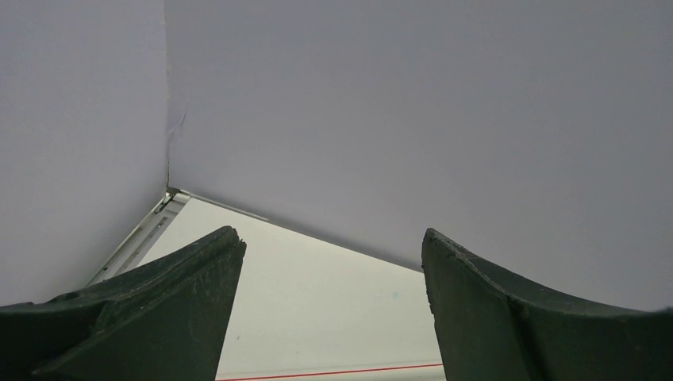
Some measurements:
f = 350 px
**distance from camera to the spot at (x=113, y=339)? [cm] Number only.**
6.6

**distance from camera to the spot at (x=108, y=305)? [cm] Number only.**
6.6

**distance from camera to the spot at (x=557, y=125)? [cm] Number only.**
49.3

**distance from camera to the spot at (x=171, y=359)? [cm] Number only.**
8.9

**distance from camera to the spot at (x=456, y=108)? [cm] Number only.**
50.3

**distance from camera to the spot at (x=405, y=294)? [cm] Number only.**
67.3

